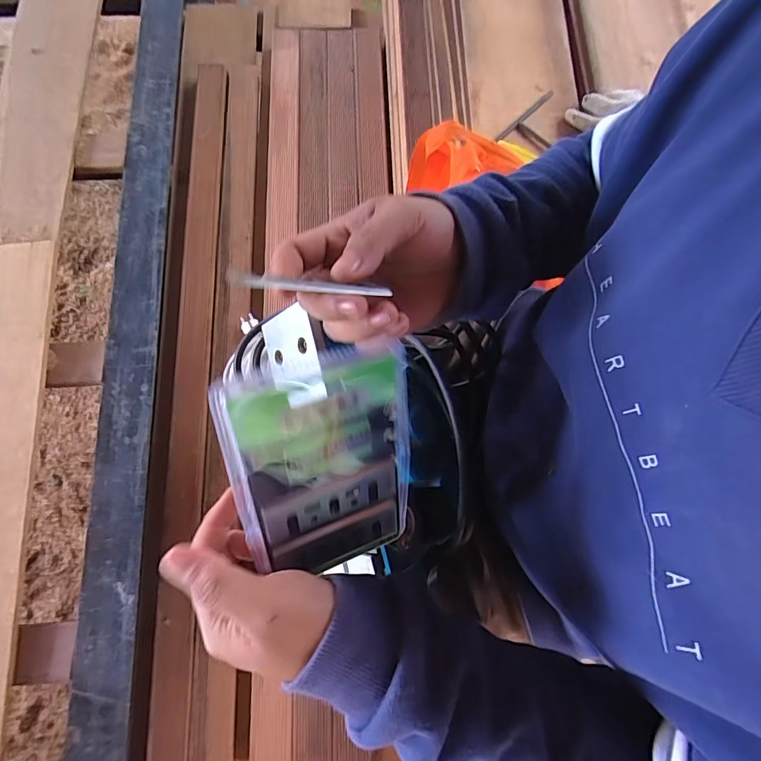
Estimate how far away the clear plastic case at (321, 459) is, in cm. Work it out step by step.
Edge pixels: (321, 353), (320, 573)
Actual span ≈ 12.6 cm
Span in pixels = √((321 - 320)² + (573 - 353)²) = 220 px
Focal length ≈ 450 px
Distance = focal length · actual span / span in pixels = 450 · 12.6 / 220 = 25.8 cm
